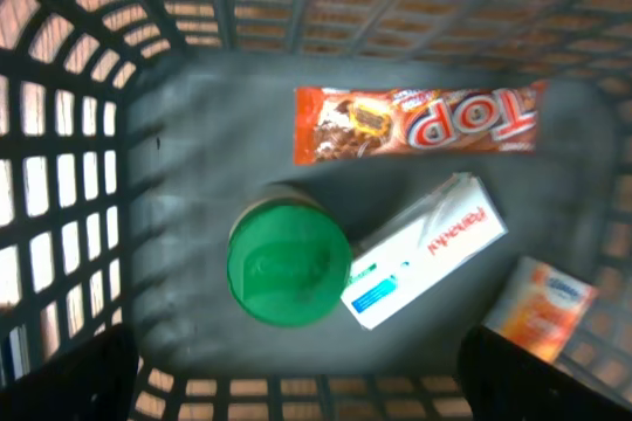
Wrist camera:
Give the two-axis move, ignoring depth, that centers the gripper on the packet at (398, 122). Give it in centimeters. Return JSON. Use signs: + is left and down. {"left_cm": -6.9, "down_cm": -1.4}
If the hand keeps moving straight where it points, how far until the fingertips are level with the round labelled container at (288, 247) in centimeters? Return JSON. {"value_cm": 9.3}
How far must I push the gripper forward so the fingertips line up with the packet at (398, 122) in centimeters? Return JSON. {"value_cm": 18.2}
How far left or right should I steer the arm to line up with the round labelled container at (288, 247) in centimeters? Return JSON. Use signs: + is left. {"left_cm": 0.3}
